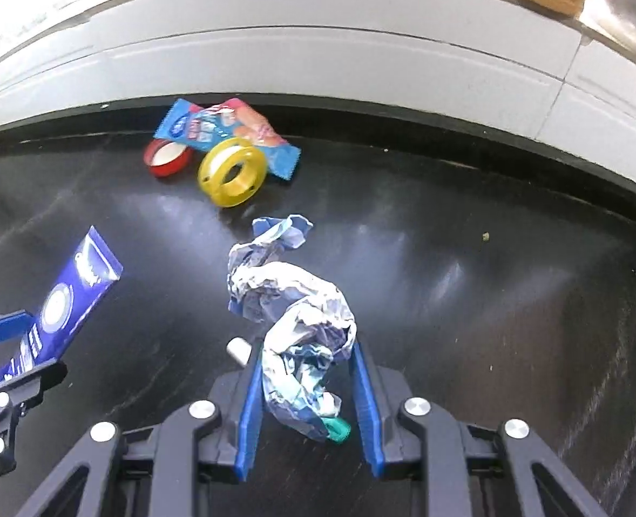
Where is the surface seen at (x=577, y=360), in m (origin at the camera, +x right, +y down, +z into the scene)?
(0.211, 0.080, 0.198)

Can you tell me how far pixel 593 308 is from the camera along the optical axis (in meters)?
0.21

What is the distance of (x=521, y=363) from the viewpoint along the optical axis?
0.664 feet

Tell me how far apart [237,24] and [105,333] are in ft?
0.92

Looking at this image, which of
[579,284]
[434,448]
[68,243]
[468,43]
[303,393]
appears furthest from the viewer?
[68,243]

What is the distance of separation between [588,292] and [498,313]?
4.25 inches

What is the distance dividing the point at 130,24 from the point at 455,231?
355 mm

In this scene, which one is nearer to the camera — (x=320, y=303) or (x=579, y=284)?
(x=320, y=303)

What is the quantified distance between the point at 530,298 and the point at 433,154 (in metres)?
0.15

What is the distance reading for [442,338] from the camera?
0.709 ft

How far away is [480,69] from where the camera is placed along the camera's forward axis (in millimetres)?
208

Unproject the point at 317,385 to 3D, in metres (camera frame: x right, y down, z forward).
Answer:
(0.000, 0.041, 0.102)

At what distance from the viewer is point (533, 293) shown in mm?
226

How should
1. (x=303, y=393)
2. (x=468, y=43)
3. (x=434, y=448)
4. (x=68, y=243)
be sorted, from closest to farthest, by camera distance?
1. (x=434, y=448)
2. (x=303, y=393)
3. (x=468, y=43)
4. (x=68, y=243)

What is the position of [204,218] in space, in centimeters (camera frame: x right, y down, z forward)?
(-9.7, -3.5, 27.1)

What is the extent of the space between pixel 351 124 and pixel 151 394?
277mm

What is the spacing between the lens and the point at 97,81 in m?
0.29

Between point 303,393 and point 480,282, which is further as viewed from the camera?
point 480,282

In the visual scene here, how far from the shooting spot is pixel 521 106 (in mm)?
223

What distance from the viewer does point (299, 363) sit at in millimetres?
102

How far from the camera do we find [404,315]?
0.23 m

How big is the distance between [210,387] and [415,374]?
0.461ft

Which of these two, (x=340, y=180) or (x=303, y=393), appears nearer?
(x=303, y=393)
